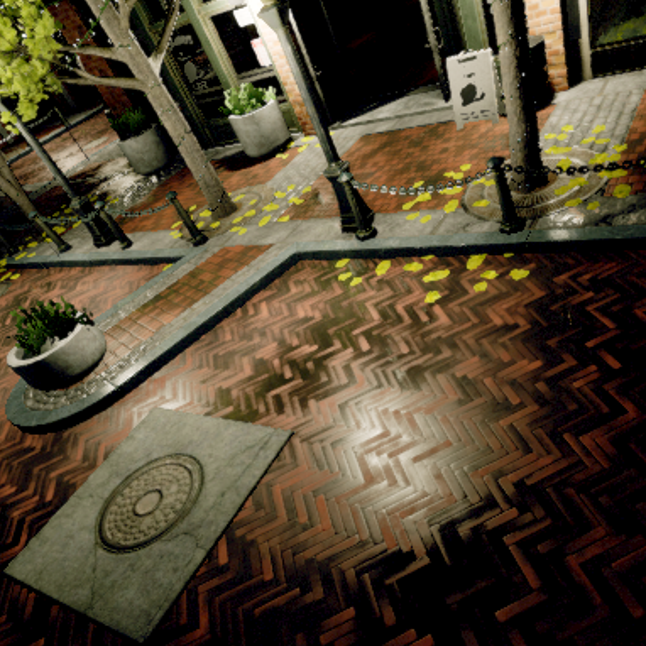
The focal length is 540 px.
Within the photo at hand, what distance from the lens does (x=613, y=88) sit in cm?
817

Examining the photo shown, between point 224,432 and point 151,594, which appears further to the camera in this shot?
point 224,432

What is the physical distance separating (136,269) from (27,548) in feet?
18.7

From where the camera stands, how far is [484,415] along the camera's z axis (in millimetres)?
4295

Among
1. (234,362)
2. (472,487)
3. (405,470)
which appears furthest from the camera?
(234,362)

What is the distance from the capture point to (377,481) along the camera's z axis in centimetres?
421

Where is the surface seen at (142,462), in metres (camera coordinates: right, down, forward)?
(-1.77, 1.43, 5.66)

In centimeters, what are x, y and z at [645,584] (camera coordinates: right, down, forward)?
(187, 152, 274)

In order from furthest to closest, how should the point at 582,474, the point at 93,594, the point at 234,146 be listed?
1. the point at 234,146
2. the point at 93,594
3. the point at 582,474

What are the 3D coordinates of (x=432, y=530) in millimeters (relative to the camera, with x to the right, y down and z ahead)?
(778, 1481, 3644)

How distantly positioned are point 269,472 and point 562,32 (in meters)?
7.88

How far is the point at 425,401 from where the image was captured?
15.4 feet

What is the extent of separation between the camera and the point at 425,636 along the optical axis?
10.1 feet

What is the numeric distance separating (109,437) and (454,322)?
13.1 ft

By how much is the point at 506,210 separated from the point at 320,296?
8.04 ft

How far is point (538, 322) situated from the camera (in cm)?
493

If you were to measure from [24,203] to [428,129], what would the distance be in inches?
359

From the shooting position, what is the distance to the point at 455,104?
9071mm

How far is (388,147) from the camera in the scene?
989cm

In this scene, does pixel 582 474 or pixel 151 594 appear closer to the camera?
pixel 582 474

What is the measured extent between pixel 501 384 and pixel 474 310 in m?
1.19

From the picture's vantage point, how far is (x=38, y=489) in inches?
238

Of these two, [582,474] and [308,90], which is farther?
[308,90]
